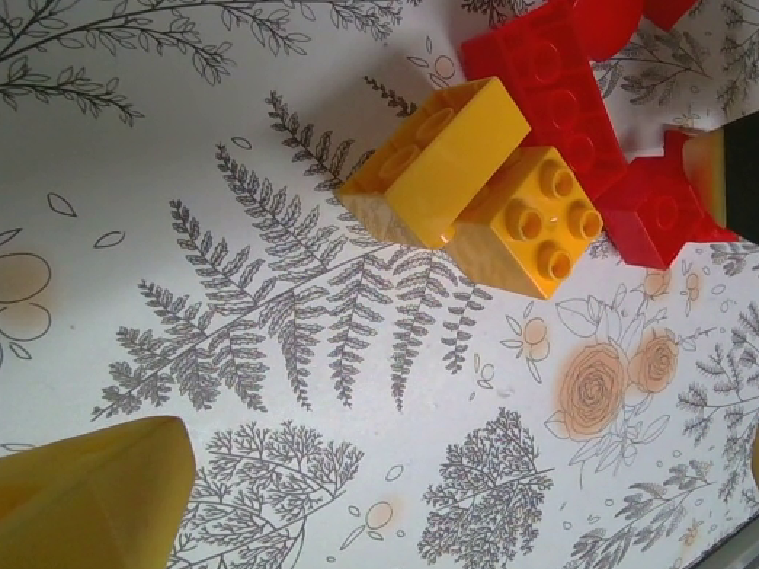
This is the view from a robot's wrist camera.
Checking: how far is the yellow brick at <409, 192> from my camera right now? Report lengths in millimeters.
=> 142 millimeters
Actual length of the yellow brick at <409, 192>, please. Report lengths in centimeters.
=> 5.5 centimeters
